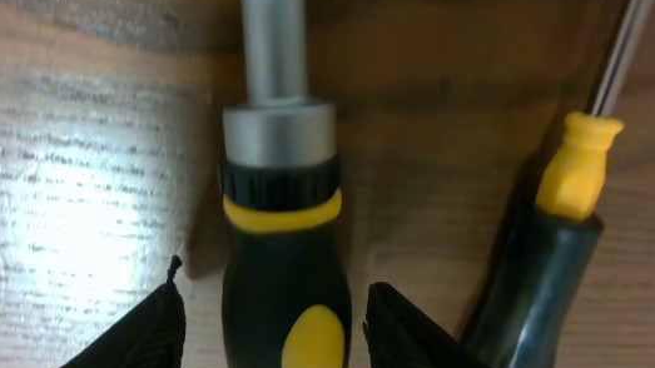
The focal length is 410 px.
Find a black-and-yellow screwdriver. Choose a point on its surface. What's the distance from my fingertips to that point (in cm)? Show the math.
Where the fingertips would meet: at (272, 316), depth ~ 9.5 cm
Black-and-yellow screwdriver: at (286, 306), depth ~ 7.9 cm
Forward = object depth - fingertip depth = 7.9 - 9.5 = -1.6 cm
Right of the fingertips ~ 0.3 cm
Down from the fingertips ~ -0.8 cm
Total distance = sqrt(forward**2 + right**2 + down**2) = sqrt((-1.6)**2 + 0.3**2 + (-0.8)**2) = 1.8 cm
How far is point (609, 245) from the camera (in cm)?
11.8
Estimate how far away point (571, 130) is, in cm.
9.3
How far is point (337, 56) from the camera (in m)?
0.09
